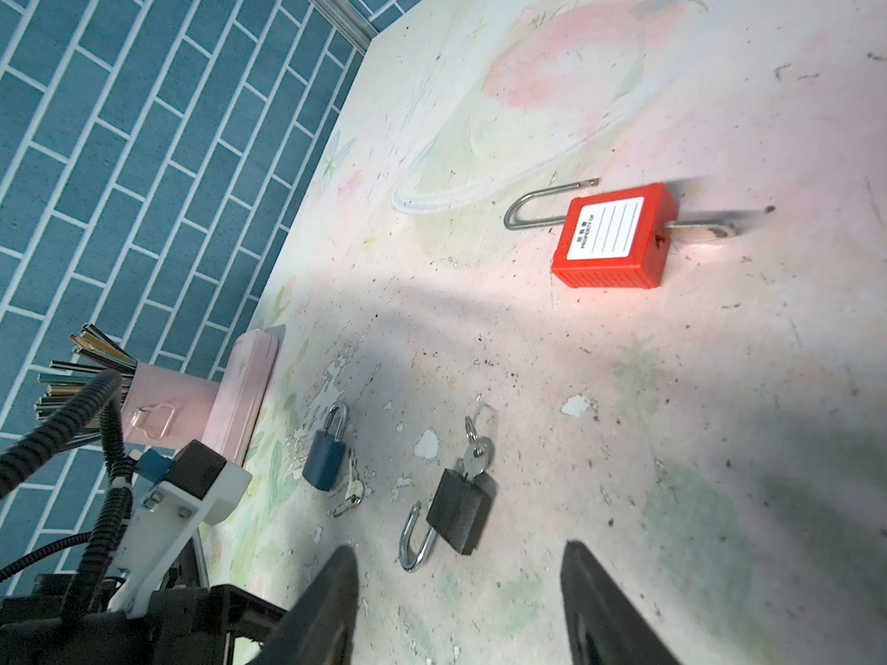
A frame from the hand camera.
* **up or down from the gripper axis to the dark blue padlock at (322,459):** down
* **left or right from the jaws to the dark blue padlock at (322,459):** left
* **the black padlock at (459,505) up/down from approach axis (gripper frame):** 0.07 metres down
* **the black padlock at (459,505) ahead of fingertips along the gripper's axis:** 0.08 metres
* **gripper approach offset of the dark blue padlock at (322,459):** 0.17 metres
